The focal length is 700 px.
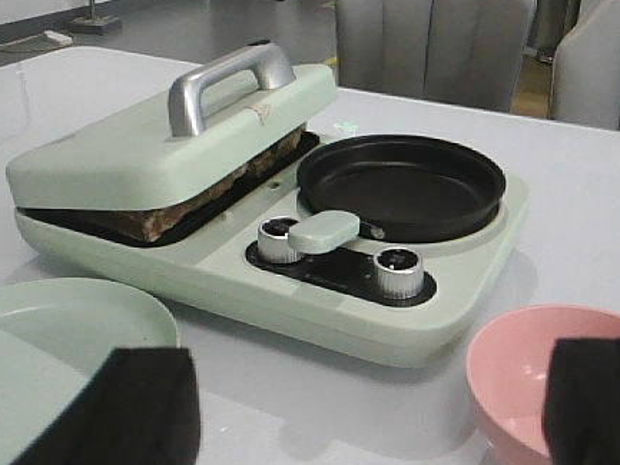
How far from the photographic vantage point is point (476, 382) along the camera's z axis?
1.241ft

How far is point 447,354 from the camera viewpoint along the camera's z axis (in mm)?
434

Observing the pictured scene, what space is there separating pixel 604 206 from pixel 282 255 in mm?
372

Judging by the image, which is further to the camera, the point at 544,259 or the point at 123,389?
the point at 544,259

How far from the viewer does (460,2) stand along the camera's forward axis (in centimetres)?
172.1

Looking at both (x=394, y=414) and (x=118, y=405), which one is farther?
(x=394, y=414)

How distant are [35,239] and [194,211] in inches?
4.68

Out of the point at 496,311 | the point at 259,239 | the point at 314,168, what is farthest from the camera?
the point at 314,168

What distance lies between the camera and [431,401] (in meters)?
0.443

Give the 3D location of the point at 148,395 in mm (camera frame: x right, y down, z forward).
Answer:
(-21, 21, 96)

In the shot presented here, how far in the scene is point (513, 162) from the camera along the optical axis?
76.6cm

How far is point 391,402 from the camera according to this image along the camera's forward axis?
0.443 meters

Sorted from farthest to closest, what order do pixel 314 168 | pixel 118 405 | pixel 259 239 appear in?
1. pixel 314 168
2. pixel 259 239
3. pixel 118 405

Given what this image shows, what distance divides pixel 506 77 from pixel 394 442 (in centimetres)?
142.5

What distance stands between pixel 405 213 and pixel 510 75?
1.258 meters

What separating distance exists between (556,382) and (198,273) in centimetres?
38.2

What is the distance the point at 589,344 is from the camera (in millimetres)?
105

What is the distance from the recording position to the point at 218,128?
0.497 m

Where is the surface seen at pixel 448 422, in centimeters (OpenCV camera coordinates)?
(8.4, 11.5, 42.7)

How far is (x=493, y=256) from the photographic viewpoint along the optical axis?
1.568ft

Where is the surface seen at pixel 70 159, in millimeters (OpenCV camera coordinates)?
(-165, -51, 502)

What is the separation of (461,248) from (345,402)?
133 mm
